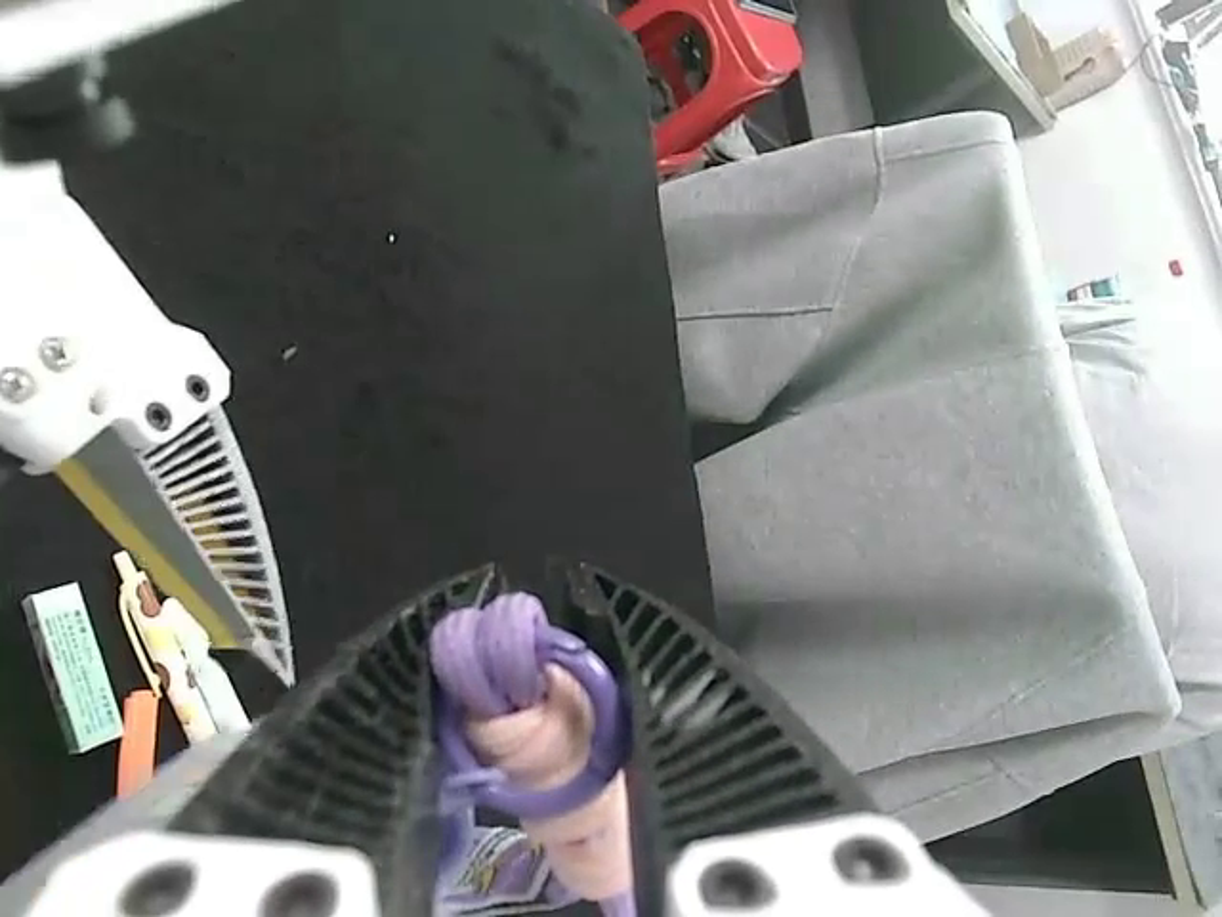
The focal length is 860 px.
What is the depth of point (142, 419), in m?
0.165
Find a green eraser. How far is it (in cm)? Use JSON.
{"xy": [58, 616], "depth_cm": 32.9}
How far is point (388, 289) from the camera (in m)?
0.502
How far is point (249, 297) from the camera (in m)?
0.435
